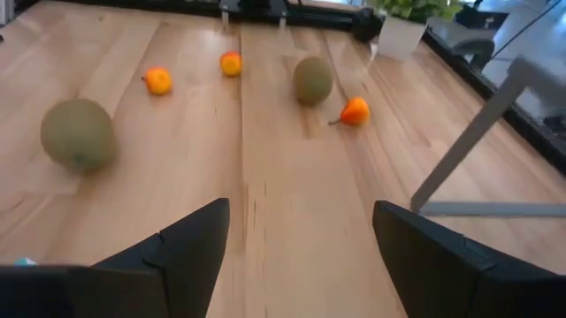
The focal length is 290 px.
Query: Camera distance of the spot at pixel x=74, y=115?
Result: Depth: 23 centimetres.
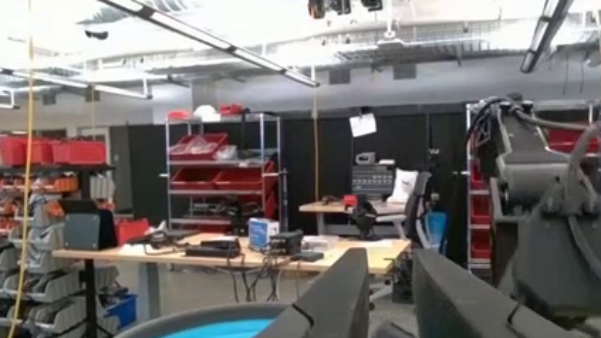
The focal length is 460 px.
Query: Camera distance of the spot at pixel x=323, y=263?
Result: Depth: 199 centimetres.
